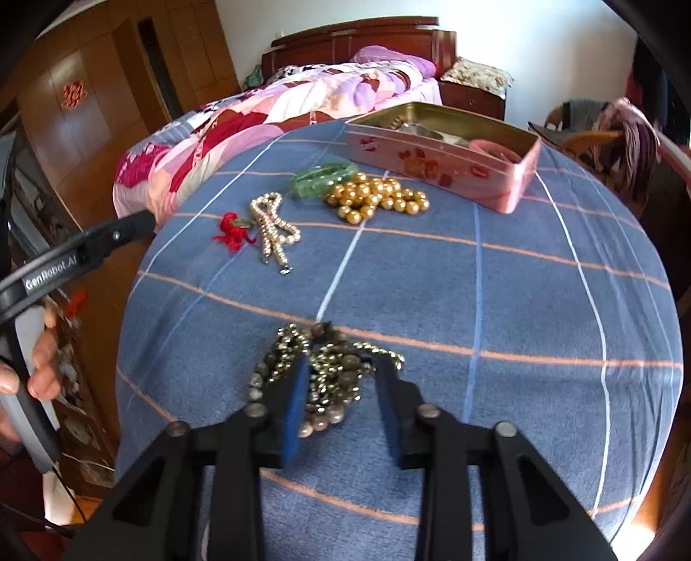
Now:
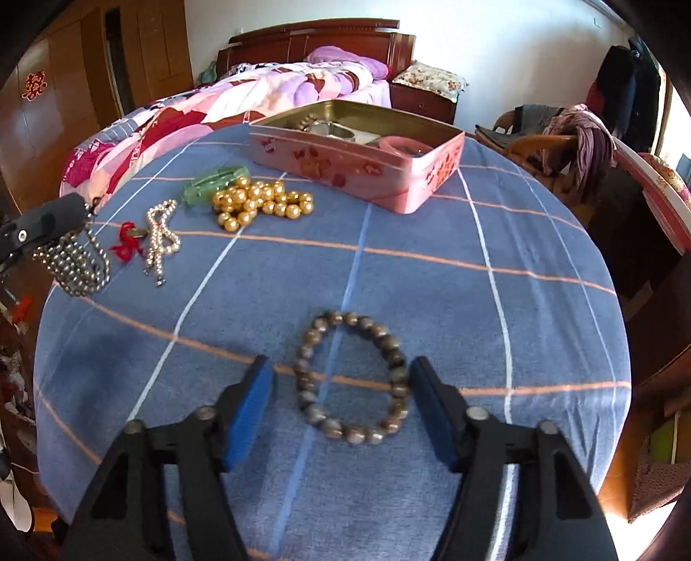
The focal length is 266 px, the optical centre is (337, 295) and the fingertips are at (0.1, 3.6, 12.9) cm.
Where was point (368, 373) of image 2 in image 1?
[507, 347]
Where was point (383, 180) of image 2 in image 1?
[488, 182]
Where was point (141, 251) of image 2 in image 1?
[253, 241]
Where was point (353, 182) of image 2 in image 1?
[459, 183]
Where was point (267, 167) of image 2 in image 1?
[367, 165]
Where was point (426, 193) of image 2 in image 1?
[519, 195]
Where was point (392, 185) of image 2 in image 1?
[496, 188]
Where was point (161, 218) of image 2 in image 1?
[270, 209]
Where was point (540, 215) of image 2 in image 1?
[608, 217]
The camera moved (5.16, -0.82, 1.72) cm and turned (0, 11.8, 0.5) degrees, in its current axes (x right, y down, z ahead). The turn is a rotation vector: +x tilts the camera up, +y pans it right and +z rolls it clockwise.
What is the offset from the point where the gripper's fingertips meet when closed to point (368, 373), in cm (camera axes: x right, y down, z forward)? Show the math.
Match in image 1: (507, 347)
Lens distortion: too large to triangulate
Depth by eye: about 12.0 cm
Right of the camera: about 1.5 cm
Down from the camera: about 3.7 cm
From the fingertips = (right, down, depth) - fingertips = (1.5, 3.7, 12.0) - (0.1, 3.6, 12.9) = (1.4, 0.1, -0.9) cm
Between the fingers? yes
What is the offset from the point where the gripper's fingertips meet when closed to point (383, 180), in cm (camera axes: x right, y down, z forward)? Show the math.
Match in image 1: (488, 182)
Lens distortion: too large to triangulate
Depth by eye: about 18.6 cm
Right of the camera: about 3.5 cm
Down from the camera: about -8.7 cm
From the fingertips = (right, down, depth) - fingertips = (3.5, -8.7, 18.6) - (0.1, 3.6, 12.9) = (3.4, -12.3, 5.7) cm
Between the fingers? no
